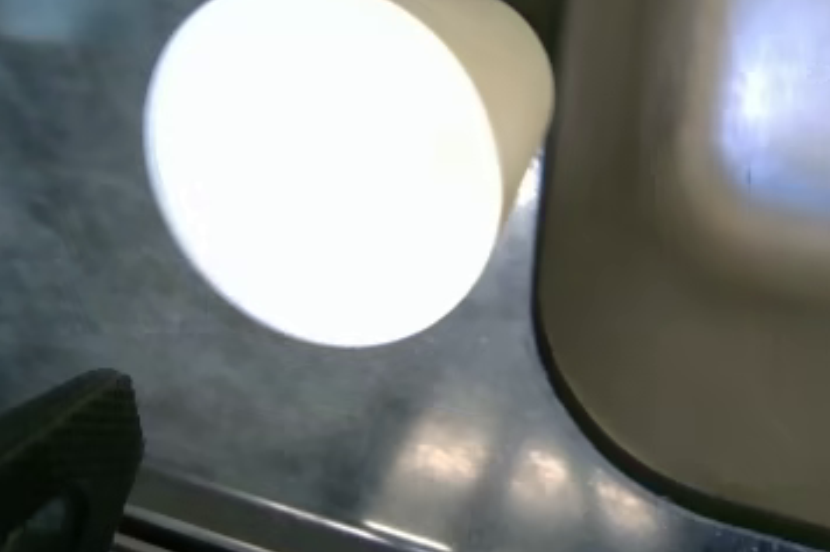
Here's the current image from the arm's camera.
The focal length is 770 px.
What side-to-side motion aligns the claw with the white cup located at (350, 101)? Roughly is fine.
left 1 inch
What's the approach-axis offset to the white cup located at (350, 101) from the fingertips? Roughly is fine.
~2 inches
camera image wise should i go up or down to be aiming at the white cup located at (350, 101)
up
